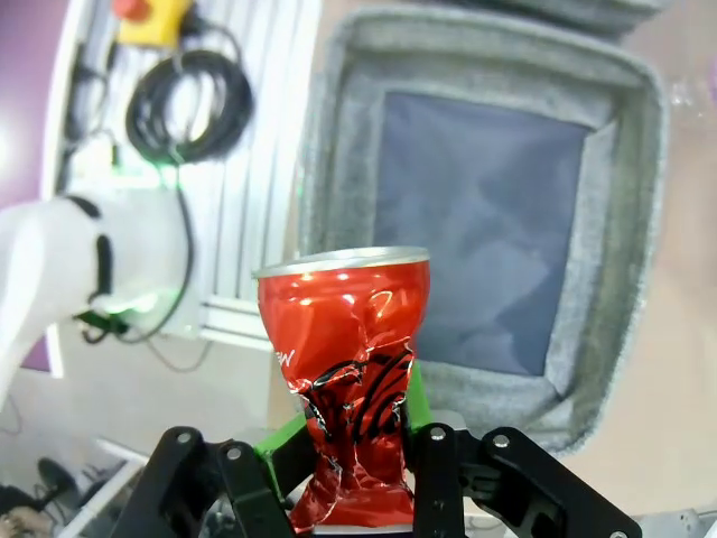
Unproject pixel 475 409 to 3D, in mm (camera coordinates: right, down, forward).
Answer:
(93, 106, 304)

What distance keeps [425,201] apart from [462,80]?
0.325 ft

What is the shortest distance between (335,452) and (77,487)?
7.790 ft

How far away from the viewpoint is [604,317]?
0.889 ft

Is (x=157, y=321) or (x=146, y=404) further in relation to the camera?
(x=146, y=404)

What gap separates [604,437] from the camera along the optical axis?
1.077 ft

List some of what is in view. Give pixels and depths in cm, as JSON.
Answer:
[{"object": "red can", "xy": [344, 335], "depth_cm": 10.3}]

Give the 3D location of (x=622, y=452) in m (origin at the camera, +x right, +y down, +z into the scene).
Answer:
(0.270, 0.180, 0.329)

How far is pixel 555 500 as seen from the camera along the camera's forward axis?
0.078m

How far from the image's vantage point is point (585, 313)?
0.294 meters

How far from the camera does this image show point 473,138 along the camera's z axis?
29.0 centimetres

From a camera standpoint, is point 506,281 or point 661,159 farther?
point 506,281

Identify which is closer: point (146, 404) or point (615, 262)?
point (615, 262)

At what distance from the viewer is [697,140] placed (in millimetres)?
267

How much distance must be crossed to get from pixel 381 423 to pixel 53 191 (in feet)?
1.856

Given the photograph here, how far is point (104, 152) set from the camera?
433 millimetres

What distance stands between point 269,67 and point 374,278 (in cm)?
42.9

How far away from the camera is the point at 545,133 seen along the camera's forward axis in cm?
28.0
